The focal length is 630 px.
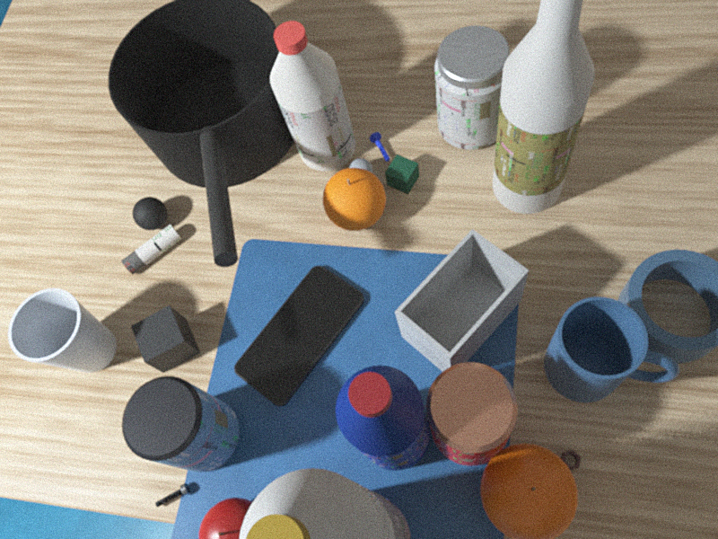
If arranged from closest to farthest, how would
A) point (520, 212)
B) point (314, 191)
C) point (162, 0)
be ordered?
point (520, 212) → point (314, 191) → point (162, 0)

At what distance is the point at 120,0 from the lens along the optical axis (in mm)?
919

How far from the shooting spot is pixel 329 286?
682mm

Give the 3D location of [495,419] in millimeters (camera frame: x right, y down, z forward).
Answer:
(110, 121, 503)

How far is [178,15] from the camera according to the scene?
0.753 m

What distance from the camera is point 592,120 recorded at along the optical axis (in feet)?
2.374

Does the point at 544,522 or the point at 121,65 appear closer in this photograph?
the point at 544,522

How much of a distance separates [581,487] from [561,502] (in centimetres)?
7.7

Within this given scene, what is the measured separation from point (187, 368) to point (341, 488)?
1.163ft

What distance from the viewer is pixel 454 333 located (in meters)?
0.646

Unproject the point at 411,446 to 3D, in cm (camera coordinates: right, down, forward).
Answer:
(4.3, 14.4, 50.9)

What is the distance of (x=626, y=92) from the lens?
732 millimetres

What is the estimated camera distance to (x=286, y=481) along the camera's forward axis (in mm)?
377

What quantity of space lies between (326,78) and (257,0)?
0.330m

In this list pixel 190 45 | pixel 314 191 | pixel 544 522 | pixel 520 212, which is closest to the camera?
pixel 544 522

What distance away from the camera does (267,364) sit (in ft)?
2.156

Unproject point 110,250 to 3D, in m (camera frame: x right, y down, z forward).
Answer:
(-0.298, -0.023, 0.752)

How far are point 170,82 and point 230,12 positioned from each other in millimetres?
128

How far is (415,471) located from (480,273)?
8.44 inches

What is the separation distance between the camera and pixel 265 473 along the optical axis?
0.622m

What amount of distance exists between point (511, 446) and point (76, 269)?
1.753 ft

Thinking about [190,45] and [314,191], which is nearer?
[314,191]
